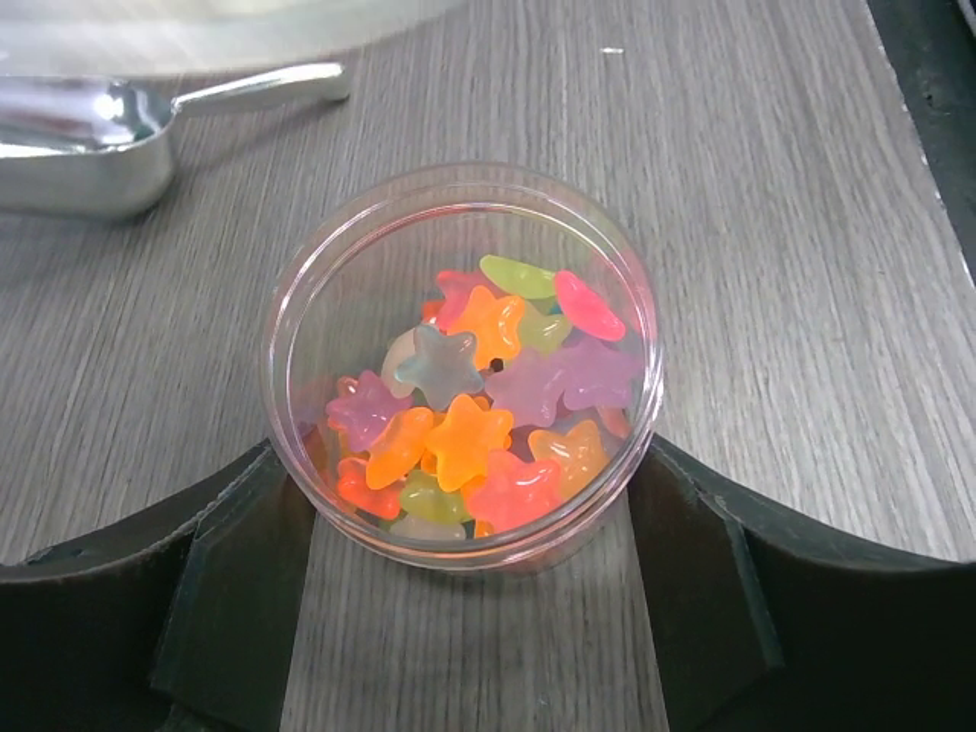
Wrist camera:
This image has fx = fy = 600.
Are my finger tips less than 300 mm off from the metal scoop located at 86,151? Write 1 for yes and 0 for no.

1

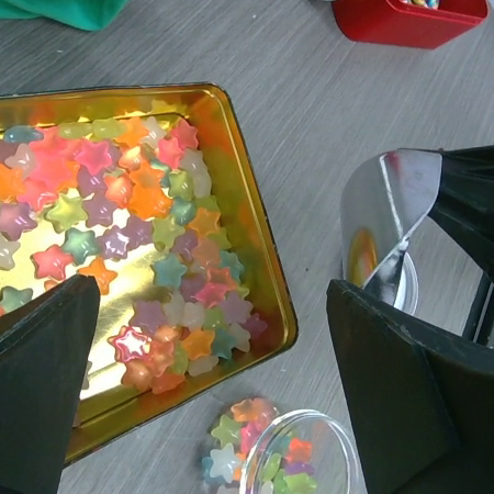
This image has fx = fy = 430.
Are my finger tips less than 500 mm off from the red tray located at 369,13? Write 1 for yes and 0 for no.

1

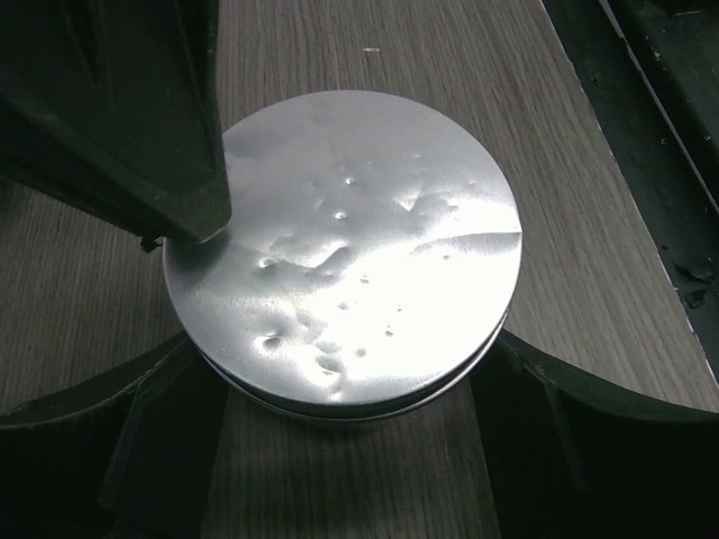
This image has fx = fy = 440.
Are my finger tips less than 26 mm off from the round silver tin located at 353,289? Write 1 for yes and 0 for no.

0

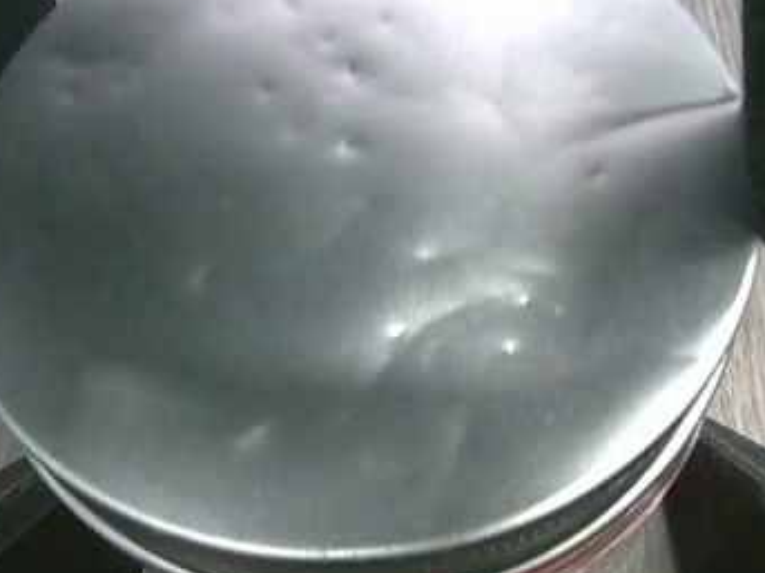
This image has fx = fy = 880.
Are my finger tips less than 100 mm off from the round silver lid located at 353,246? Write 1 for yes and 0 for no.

1

